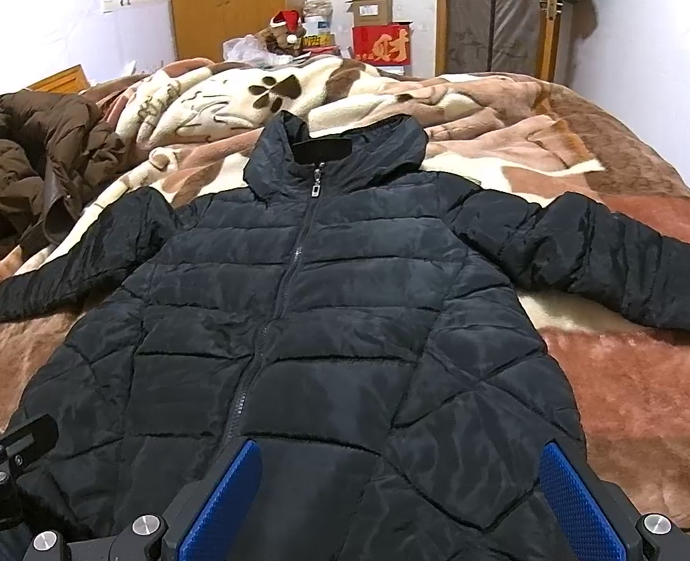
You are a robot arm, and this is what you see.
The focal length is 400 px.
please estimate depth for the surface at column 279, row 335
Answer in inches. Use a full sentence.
The camera is separated from the surface at column 279, row 335 by 14.0 in.
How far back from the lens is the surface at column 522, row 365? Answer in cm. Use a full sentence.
Seen from the camera, the surface at column 522, row 365 lies at a depth of 27.6 cm.
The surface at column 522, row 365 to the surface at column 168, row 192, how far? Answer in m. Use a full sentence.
In the real scene, the surface at column 522, row 365 and the surface at column 168, row 192 are separated by 0.722 m, point to point.
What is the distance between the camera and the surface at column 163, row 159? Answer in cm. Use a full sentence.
Measured from the camera, the surface at column 163, row 159 is 81.0 cm away.
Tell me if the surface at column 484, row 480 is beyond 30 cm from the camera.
nope
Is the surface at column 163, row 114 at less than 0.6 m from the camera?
nope
